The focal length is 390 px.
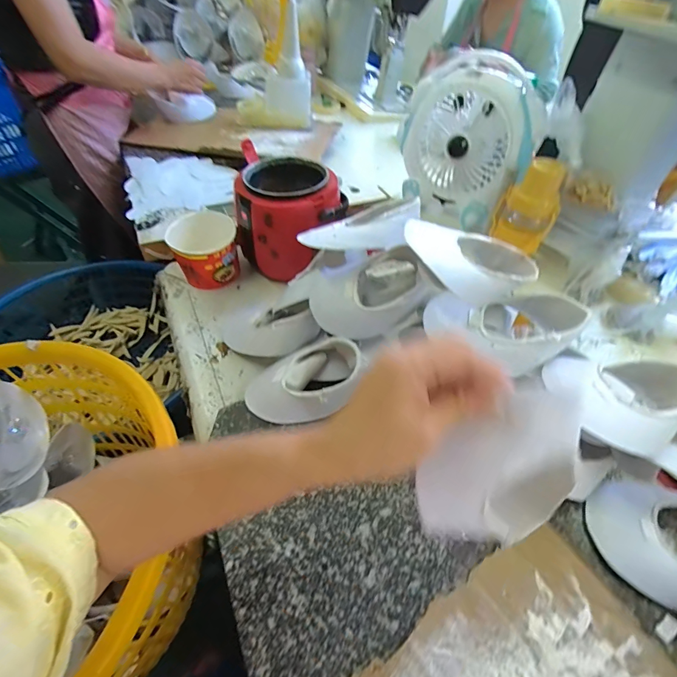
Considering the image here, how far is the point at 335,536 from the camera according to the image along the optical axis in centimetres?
40.2

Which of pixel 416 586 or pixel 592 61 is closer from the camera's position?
pixel 416 586

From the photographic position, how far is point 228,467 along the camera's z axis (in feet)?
0.784

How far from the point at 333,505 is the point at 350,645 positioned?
0.121m

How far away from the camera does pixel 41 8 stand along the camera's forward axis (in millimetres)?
729

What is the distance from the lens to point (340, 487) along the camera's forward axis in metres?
0.435

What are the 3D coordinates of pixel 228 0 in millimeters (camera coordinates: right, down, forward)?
(-415, -1270, 1452)

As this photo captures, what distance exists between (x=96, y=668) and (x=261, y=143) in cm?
105.1

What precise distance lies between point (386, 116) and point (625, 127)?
867mm

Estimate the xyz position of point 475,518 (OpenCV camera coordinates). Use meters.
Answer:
(0.087, 0.115, 0.246)

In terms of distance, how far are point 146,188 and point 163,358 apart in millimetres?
404

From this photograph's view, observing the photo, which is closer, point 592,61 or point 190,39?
point 592,61

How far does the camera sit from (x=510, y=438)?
0.218 metres

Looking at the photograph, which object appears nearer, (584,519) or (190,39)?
(584,519)

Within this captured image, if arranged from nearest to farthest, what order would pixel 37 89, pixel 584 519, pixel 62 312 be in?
1. pixel 584 519
2. pixel 37 89
3. pixel 62 312

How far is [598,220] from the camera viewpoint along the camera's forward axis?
648 mm

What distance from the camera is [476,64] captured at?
681 mm

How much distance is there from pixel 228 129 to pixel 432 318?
37.25 inches

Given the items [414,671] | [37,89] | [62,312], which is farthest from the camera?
[62,312]

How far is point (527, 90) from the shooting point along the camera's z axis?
2.152ft

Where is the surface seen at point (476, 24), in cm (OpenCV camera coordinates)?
(51.3, -116.4, 143.2)

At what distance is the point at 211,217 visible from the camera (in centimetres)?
65.9

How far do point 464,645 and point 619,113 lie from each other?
2.798 ft
